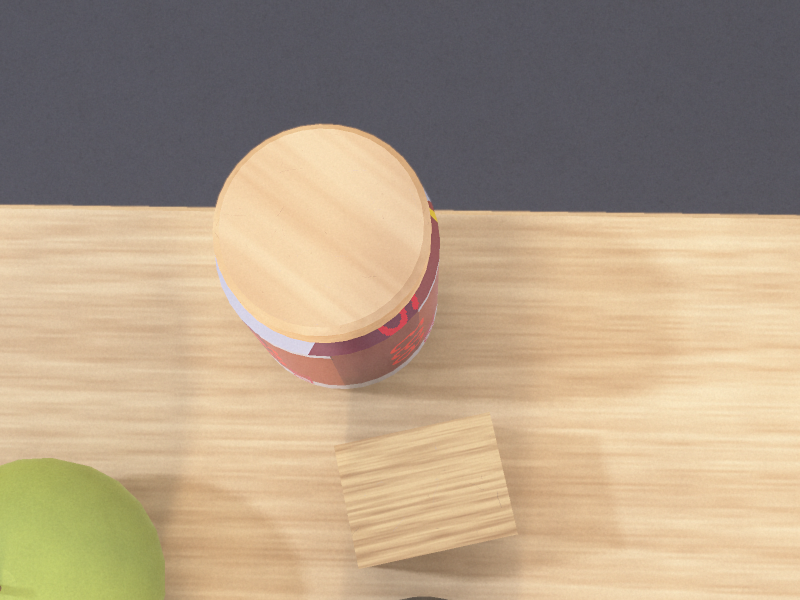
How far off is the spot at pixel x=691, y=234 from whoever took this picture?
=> 41.0 centimetres
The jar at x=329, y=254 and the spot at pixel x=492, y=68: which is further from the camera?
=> the spot at pixel x=492, y=68
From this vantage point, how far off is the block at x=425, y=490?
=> 35.2 centimetres
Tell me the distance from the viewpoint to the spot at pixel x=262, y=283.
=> 31.1 centimetres
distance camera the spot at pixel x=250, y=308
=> 31.1 centimetres
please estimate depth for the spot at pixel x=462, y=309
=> 40.7 centimetres
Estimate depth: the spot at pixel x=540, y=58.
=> 107.0 centimetres
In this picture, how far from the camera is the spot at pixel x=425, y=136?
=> 105.7 centimetres
